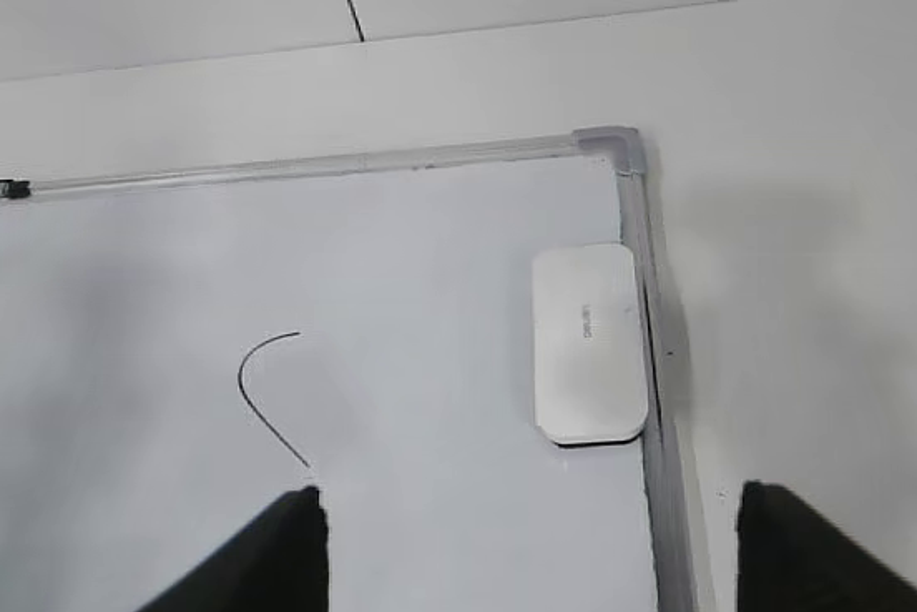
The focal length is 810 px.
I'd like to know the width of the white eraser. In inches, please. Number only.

2.4

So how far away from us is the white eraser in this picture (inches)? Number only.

17.3

